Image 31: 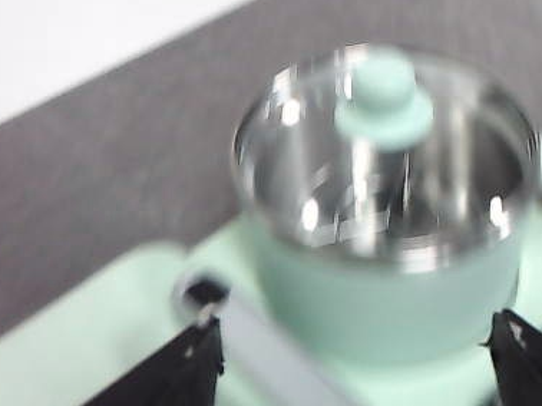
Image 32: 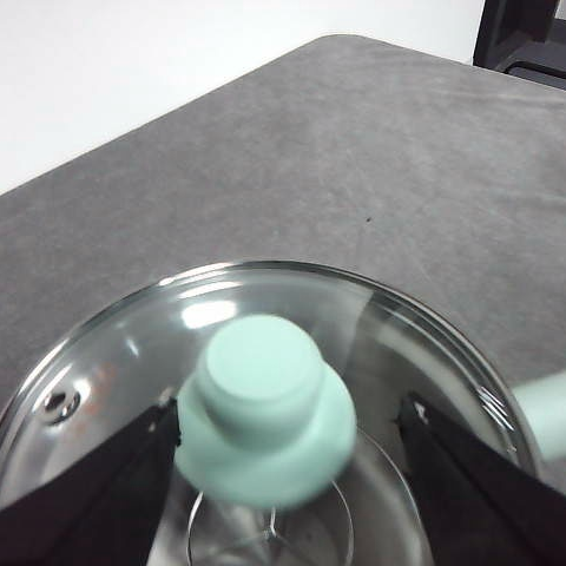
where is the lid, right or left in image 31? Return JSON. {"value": "right"}
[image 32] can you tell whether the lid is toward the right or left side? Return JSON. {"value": "left"}
